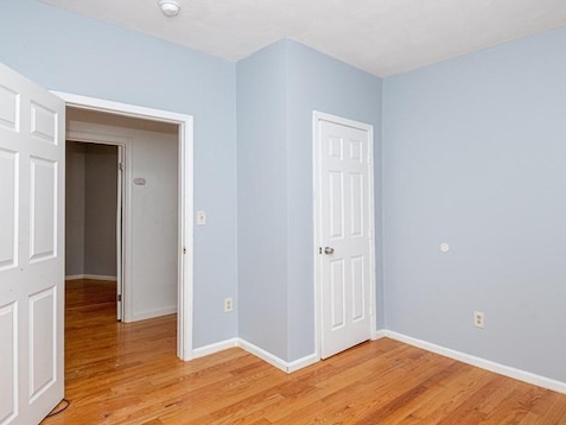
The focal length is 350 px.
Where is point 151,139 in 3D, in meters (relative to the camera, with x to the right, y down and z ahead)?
(-1.60, -0.89, 4.44)

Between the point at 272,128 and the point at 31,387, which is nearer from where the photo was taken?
the point at 31,387

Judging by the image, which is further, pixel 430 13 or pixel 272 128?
pixel 272 128

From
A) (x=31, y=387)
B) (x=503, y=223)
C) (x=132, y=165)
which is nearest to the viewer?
(x=31, y=387)

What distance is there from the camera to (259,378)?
105 inches

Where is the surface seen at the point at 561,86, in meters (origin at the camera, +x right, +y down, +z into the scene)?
(2.01, -0.91, 2.40)

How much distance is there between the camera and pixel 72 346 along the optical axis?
3.45 m

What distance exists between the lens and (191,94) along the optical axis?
3061mm

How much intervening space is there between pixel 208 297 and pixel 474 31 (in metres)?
3.02

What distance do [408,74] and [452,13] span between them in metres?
1.04

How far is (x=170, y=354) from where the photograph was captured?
3.19 meters

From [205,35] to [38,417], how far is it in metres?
2.78

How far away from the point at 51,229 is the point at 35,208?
214 millimetres

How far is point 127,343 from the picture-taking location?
350 cm

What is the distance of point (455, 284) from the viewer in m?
2.99

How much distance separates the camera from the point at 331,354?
3.04 meters

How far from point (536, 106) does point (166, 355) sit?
363cm

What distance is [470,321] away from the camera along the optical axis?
2881 mm

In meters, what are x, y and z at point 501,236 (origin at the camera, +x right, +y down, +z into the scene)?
(1.76, 0.20, 2.71)

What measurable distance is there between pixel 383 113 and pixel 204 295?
8.21ft

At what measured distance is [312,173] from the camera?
9.70ft

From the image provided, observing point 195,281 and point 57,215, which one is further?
point 195,281

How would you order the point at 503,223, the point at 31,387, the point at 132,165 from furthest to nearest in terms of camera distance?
the point at 132,165
the point at 503,223
the point at 31,387
